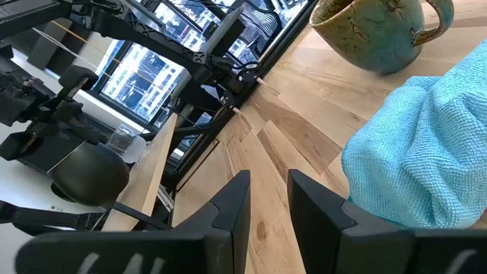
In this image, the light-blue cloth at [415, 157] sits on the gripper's right.
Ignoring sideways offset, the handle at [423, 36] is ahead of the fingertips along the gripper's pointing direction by 17.9cm.
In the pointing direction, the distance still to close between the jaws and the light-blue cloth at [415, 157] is 5.5cm.
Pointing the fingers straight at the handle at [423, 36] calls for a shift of 17.1cm right and 6.5cm up.
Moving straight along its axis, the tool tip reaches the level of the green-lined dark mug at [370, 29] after 18.0cm.
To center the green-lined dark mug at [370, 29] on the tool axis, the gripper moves 11.5cm right and 7.2cm up.
